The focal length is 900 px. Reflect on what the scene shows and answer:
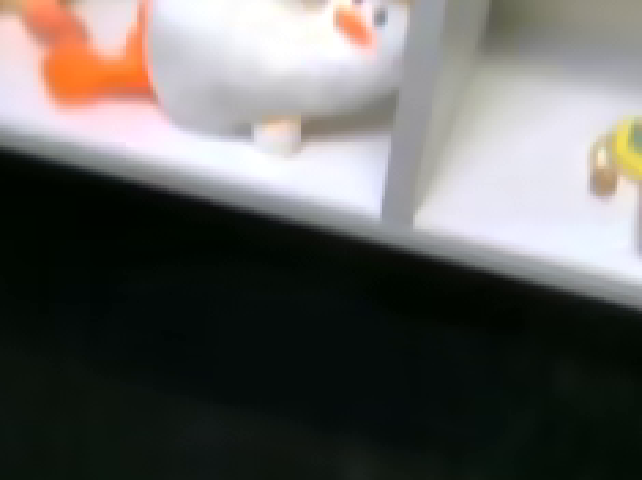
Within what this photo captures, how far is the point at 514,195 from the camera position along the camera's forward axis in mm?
403

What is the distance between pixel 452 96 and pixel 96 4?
0.722 ft

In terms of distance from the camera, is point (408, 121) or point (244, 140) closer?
point (408, 121)

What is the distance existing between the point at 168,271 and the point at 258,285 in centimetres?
4.9

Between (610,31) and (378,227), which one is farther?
(610,31)

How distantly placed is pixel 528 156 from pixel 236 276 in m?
0.161

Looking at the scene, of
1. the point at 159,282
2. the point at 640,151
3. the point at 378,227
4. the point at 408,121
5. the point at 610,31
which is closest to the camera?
the point at 408,121

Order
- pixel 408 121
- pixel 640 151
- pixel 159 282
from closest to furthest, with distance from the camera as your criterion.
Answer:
pixel 408 121, pixel 640 151, pixel 159 282

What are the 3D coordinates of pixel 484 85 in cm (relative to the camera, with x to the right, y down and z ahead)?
(8.4, -7.9, 47.1)

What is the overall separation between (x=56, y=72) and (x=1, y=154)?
5.21 inches

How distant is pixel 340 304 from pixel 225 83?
5.27 inches

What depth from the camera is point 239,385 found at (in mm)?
422

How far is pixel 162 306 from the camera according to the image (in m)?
0.457

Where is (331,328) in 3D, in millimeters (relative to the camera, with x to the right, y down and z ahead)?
(5, 45, 452)

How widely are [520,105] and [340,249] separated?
122mm

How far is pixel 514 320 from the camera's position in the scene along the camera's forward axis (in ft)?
1.520

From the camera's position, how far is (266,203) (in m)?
0.401

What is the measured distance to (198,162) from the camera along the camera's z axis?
0.409 m

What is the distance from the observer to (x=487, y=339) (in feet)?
1.484

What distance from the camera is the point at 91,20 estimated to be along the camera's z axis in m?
0.492

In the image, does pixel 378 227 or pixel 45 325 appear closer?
pixel 378 227

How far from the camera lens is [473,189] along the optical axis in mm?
405

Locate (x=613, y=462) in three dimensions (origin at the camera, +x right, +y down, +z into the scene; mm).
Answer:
(132, 101, 402)
